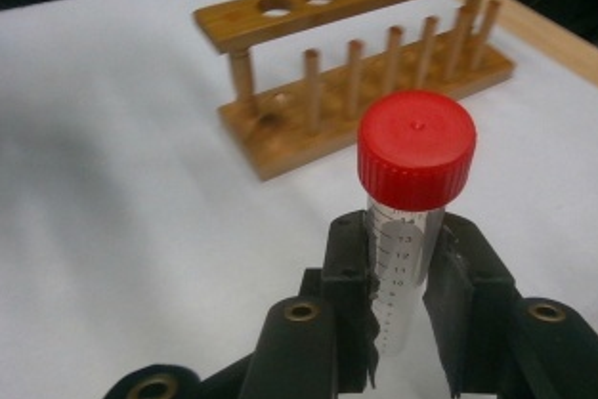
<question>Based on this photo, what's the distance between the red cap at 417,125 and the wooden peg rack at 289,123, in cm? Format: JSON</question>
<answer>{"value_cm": 24.1}</answer>
